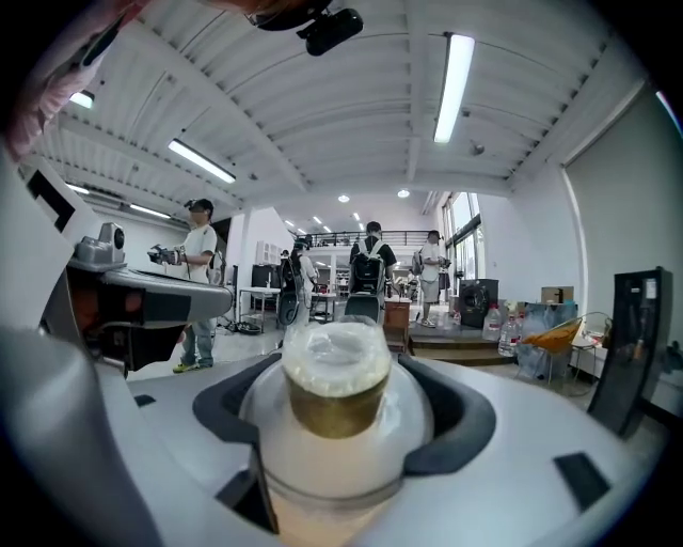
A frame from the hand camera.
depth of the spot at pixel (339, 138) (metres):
1.694
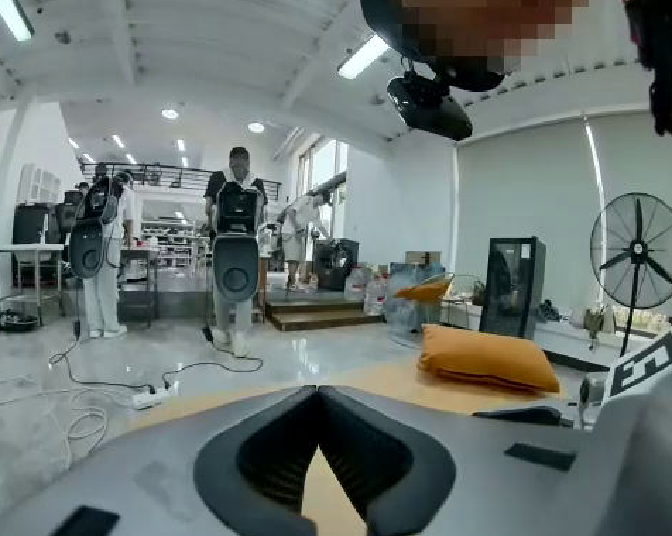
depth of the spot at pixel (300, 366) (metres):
1.333
